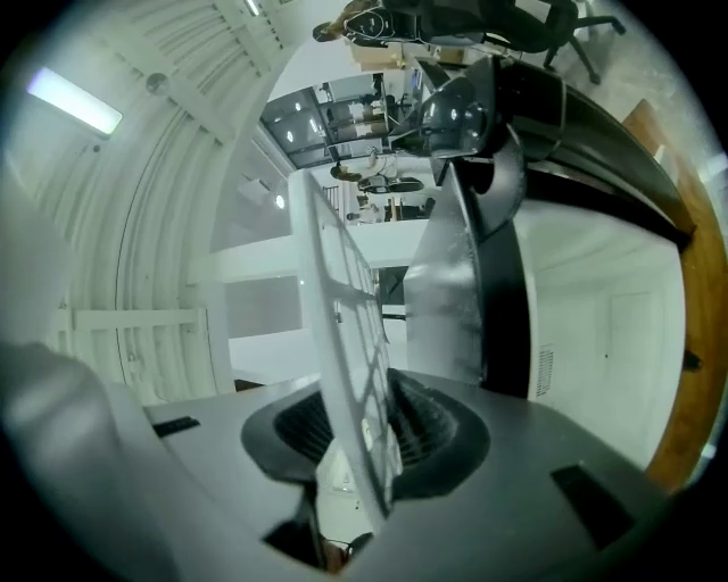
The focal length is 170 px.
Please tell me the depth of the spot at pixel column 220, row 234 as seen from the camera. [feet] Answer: Approx. 4.2 feet.
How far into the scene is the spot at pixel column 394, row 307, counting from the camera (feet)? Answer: Approx. 4.4 feet.
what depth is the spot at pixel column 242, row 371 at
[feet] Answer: Approx. 4.2 feet.
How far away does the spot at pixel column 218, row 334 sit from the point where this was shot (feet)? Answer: Approx. 4.0 feet.
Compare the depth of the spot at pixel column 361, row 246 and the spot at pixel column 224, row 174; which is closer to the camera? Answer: The spot at pixel column 361, row 246.
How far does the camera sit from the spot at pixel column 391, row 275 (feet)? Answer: Approx. 4.4 feet.
